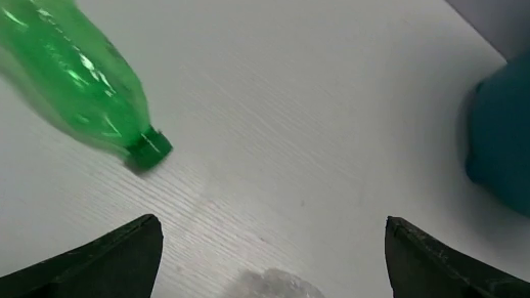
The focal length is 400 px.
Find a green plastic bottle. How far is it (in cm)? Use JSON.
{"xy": [24, 7], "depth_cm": 26.2}
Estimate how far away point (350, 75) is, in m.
0.43
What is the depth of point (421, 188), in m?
0.43
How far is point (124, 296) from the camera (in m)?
0.12
